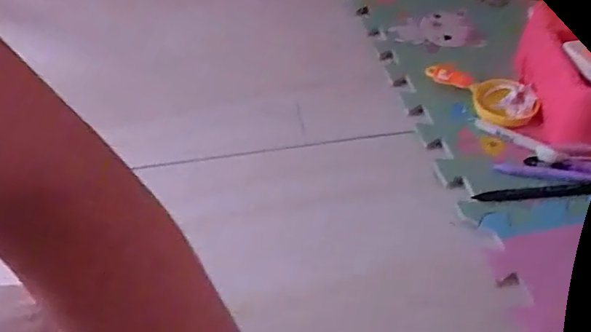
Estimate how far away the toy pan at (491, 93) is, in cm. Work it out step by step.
Edge pixels: (424, 70), (540, 108)
Real span ≈ 15.4 cm
Span in pixels = sqrt((540 - 424)^2 + (108 - 70)^2) = 122 px
Focal length ≈ 540 px
Depth = focal length * real span / span in pixels = 540 * 15.4 / 122 = 68.2 cm
